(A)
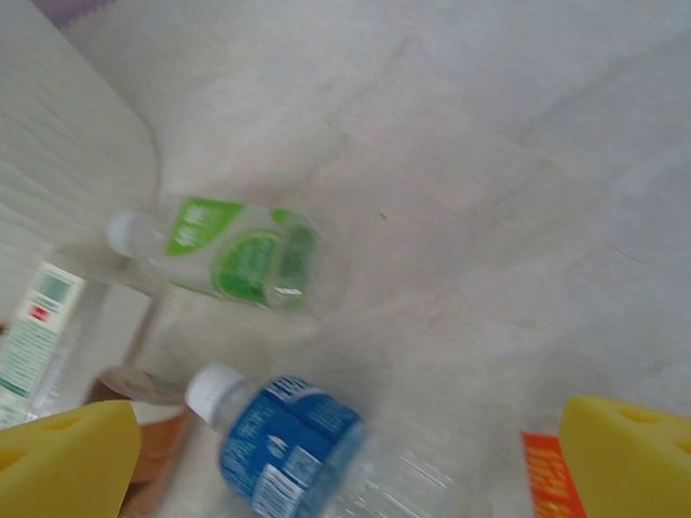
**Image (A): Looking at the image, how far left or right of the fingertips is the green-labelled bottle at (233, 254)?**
0.062 m to the left

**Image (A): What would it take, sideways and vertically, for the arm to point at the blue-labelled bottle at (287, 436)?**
0.025 m to the left, then 0.081 m down

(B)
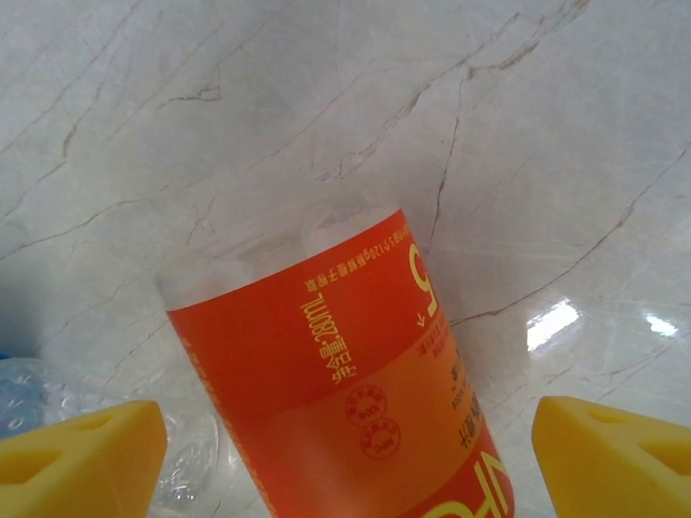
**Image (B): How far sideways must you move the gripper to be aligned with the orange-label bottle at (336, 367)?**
0.002 m to the left

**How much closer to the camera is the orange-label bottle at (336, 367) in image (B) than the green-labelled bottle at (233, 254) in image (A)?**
0.159 m

